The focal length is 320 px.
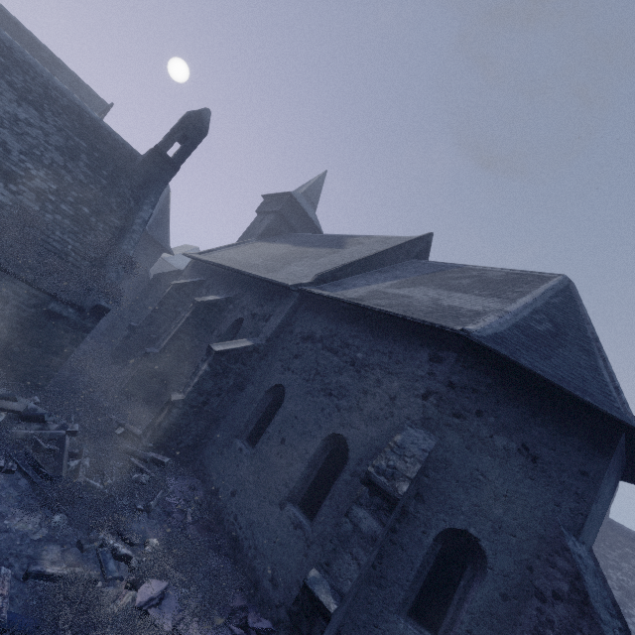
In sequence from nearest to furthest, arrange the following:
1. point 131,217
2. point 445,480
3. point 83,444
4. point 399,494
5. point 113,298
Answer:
point 399,494 → point 445,480 → point 83,444 → point 113,298 → point 131,217

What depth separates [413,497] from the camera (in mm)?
6180

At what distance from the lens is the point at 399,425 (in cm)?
676

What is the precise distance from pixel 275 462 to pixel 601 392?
748 centimetres

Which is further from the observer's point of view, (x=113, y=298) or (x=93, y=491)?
(x=113, y=298)

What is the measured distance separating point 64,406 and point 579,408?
12637 mm

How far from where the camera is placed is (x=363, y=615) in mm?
5746

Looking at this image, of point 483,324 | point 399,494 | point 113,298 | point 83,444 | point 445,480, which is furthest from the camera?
point 113,298

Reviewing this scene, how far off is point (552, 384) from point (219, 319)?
38.7ft

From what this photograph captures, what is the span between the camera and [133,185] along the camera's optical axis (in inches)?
534

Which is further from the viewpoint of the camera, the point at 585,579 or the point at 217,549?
the point at 217,549

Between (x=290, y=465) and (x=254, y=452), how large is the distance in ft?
4.76

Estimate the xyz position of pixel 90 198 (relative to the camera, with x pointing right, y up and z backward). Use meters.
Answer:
(-8.18, 4.28, -11.45)

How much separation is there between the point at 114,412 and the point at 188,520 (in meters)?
4.99

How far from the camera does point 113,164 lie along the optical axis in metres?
13.1

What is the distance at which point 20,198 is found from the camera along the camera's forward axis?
9398 millimetres

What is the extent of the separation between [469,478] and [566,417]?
2.30 m

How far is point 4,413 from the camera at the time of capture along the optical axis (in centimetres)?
678

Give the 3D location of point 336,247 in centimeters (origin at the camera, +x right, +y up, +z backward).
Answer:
(100, 360, -1636)

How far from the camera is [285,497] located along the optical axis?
7.49 meters

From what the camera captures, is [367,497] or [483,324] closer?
[367,497]

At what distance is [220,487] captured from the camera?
8922mm

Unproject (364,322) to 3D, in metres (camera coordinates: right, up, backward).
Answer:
(1.34, -0.15, -9.00)
